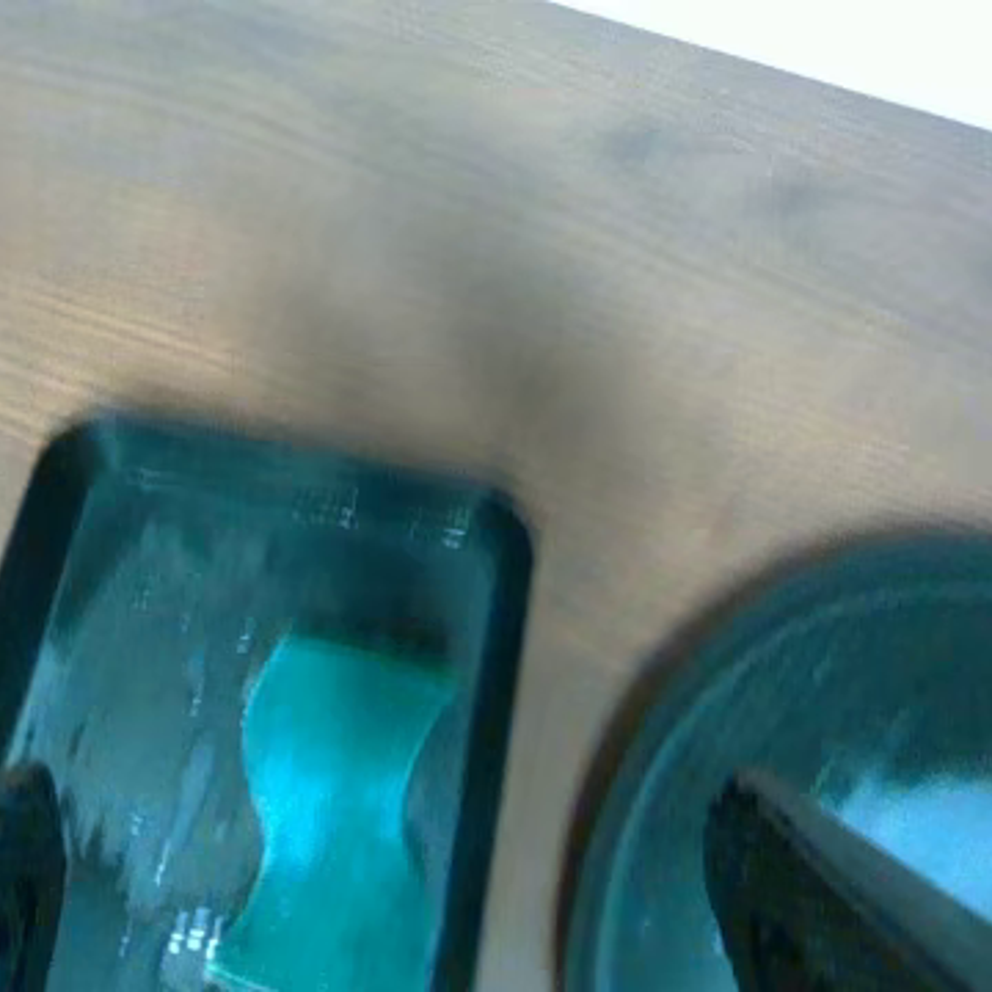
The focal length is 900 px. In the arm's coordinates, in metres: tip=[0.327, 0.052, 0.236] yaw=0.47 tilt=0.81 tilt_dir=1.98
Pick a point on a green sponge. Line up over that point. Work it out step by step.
Green sponge: pixel (340, 918)
Where the gripper would land: (338, 823)
Offset right in the image ≈ 0.002 m
Offset up in the image ≈ -0.030 m
Image right, in the arm's axes = (cos(yaw), sin(yaw)) = (cos(0.47), sin(0.47)) = (0.892, 0.453)
Image up, in the arm's axes = (-sin(yaw), cos(yaw)) = (-0.453, 0.892)
Move = offset right × image right + offset up × image up = 0.002 × (0.892, 0.453) + (-0.030) × (-0.453, 0.892) = (0.015, -0.026) m
Goal = tip + move = (0.327, 0.052) + (0.015, -0.026) = (0.342, 0.026) m
Length of the move = √(0.015² + (-0.026)²) = 0.030 m
Lined up before the move (within 0.02 m)? 0.030 ≥ 0.02, so no
